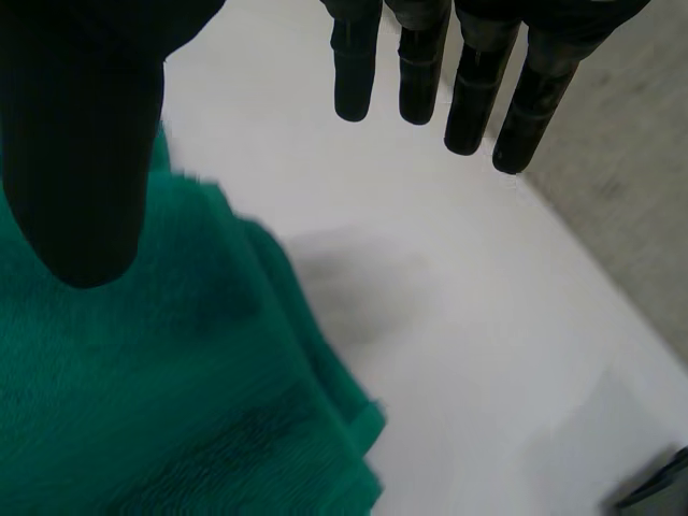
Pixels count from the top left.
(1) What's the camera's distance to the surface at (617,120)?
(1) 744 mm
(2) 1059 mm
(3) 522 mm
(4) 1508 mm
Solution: 3
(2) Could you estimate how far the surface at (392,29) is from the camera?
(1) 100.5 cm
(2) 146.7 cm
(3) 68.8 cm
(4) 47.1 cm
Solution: 3
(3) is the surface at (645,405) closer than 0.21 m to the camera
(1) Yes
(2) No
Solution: 2
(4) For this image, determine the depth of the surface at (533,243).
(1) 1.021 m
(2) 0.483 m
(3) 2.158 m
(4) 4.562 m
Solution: 2
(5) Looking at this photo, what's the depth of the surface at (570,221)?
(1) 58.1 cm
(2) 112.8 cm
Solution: 1
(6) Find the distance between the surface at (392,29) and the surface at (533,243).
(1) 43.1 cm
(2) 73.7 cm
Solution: 1
